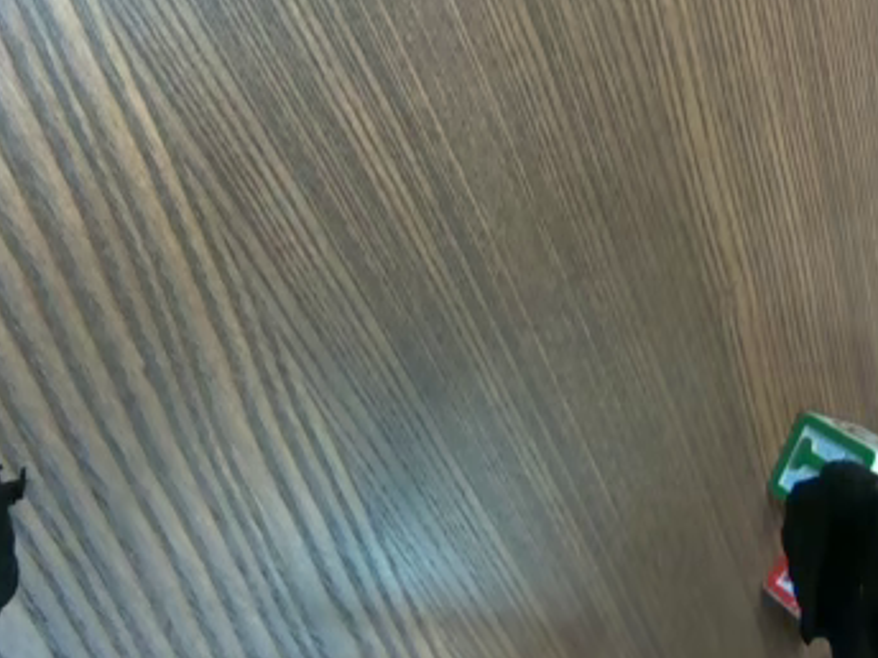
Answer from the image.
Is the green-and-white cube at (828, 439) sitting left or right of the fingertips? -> Right.
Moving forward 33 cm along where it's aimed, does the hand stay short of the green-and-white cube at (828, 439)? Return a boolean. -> False
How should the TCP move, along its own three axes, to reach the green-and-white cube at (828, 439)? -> 13.3 cm right, 11.1 cm down, 13.6 cm forward.
